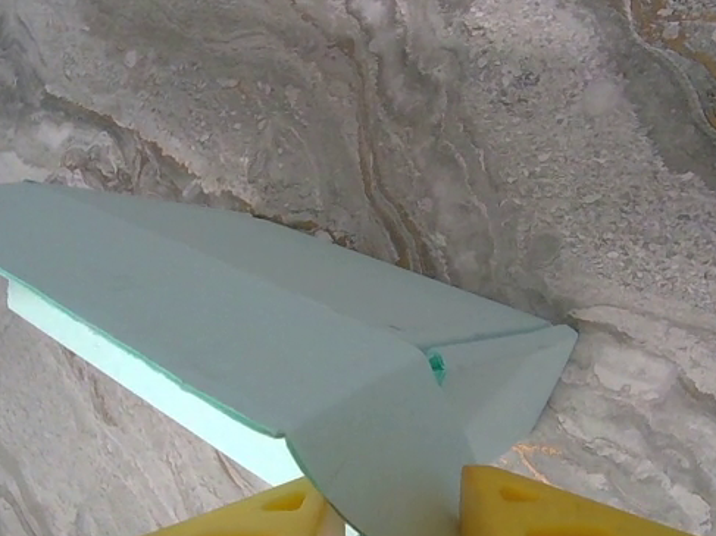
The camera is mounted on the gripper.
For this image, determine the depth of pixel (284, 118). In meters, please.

0.269 m

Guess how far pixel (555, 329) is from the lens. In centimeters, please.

17.6 cm

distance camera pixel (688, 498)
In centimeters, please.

16.7 cm

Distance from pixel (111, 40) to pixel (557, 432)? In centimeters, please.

32.6 cm

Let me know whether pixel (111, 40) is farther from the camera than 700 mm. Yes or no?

No

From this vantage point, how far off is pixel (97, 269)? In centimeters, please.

13.2 cm

